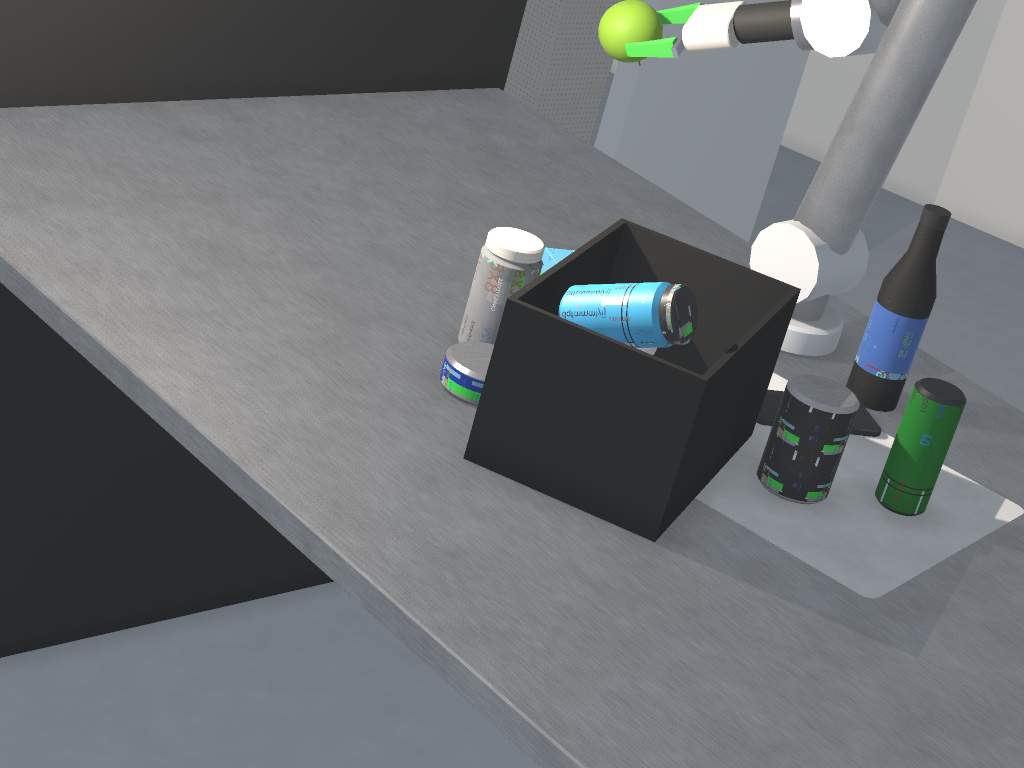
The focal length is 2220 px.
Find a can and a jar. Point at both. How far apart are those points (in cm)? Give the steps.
Can: at (807, 439), depth ≈ 215.0 cm
Jar: at (634, 312), depth ≈ 203.6 cm
Offset in the image plane ≈ 21.1 cm
Depth offset = 215.0 − 203.6 = 11.4 cm
Straight-line distance = √(offset in the image plane² + depth offset²) = √(21.1² + 11.4²) = 24.0 cm
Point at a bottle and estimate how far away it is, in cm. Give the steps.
Pixel: (899, 317)
Edge pixels: (866, 407), (939, 206)
Span in the image = √((939 − 866)² + (407 − 206)²) = 214 px
Physical span ≈ 23.7 cm
Distance from the camera = focal length × physical span ÷ span in the image = 2220 × 23.7 ÷ 214 = 245.9 cm
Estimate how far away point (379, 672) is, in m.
3.22
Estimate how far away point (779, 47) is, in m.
4.60
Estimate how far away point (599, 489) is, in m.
2.04
